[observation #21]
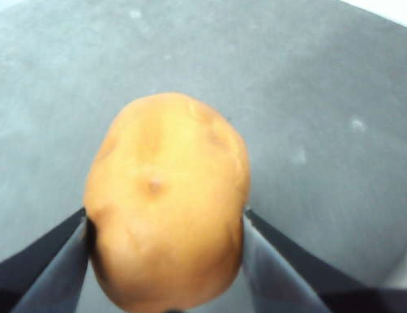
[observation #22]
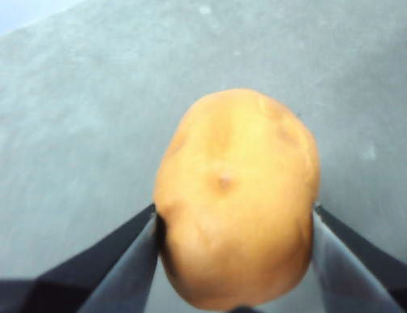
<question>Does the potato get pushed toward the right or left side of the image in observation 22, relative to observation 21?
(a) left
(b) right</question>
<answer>(b)</answer>
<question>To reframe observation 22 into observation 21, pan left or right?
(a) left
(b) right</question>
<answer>(b)</answer>
